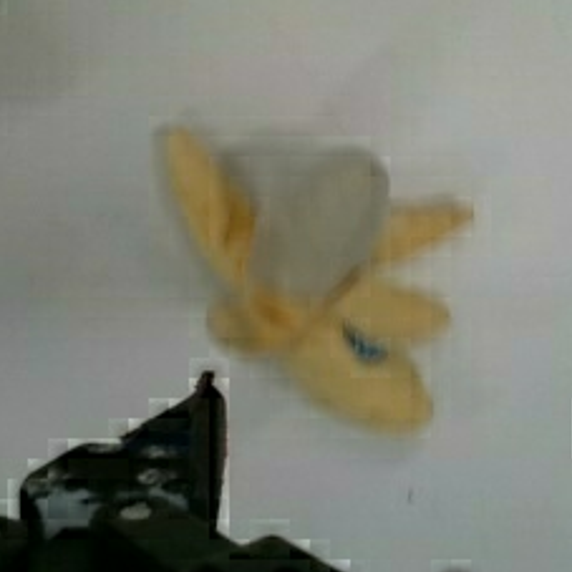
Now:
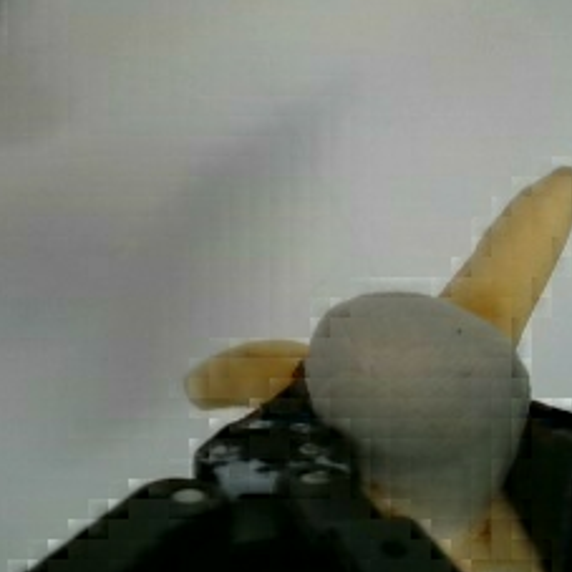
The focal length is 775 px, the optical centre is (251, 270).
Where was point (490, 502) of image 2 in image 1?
moved
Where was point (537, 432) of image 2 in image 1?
on the gripper
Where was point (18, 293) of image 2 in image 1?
out of view
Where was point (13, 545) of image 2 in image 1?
out of view
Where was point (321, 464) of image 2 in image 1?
on the gripper
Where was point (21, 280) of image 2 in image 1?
out of view
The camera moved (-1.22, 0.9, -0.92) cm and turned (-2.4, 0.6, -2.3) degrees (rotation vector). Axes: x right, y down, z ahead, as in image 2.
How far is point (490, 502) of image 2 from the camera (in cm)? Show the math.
In image 1: it moved, so can't triangulate
Depth ≈ 14.4 cm
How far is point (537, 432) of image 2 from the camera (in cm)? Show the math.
In image 1: it moves with the camera, so can't triangulate
Depth ≈ 14.2 cm
